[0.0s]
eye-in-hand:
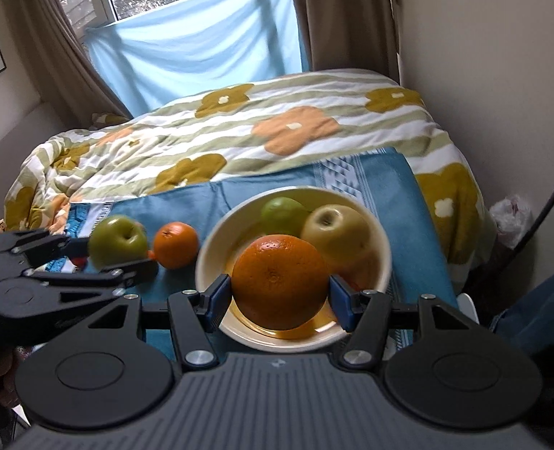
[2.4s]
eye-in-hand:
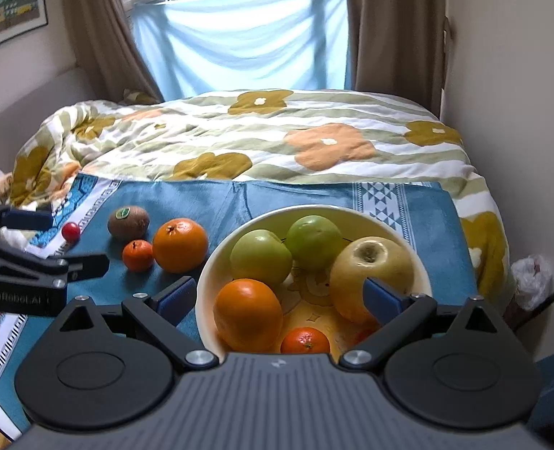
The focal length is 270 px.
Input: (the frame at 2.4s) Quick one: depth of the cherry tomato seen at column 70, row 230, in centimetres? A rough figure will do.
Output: Depth: 32 cm.
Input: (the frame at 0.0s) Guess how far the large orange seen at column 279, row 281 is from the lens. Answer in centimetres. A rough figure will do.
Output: 12 cm.
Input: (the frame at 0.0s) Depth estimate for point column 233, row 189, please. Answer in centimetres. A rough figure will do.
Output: That's 41 cm.
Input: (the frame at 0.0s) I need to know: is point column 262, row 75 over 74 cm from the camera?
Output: Yes.
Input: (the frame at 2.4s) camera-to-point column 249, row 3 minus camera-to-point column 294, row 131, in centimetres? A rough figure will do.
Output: That's about 24 cm.
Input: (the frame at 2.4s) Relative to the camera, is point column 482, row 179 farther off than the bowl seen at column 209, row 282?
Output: Yes.
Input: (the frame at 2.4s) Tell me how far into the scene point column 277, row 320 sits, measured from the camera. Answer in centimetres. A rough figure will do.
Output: Its depth is about 19 cm.
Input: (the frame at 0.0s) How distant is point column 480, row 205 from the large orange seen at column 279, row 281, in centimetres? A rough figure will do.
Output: That's roughly 64 cm.
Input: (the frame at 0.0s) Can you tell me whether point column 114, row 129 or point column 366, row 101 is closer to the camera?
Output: Pretty sure it's point column 366, row 101.
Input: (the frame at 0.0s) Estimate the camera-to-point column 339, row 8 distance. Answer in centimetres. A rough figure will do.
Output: Looks like 100 cm.
